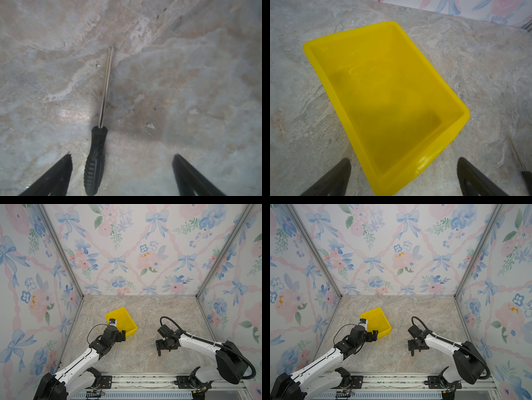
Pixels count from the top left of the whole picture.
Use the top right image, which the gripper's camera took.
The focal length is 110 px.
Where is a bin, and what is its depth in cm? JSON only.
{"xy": [307, 48], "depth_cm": 17.2}
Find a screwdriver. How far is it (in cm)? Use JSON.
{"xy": [518, 153], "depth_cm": 26.3}
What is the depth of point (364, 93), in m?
0.238
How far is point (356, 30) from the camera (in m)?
0.209
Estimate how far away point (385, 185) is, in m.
0.126
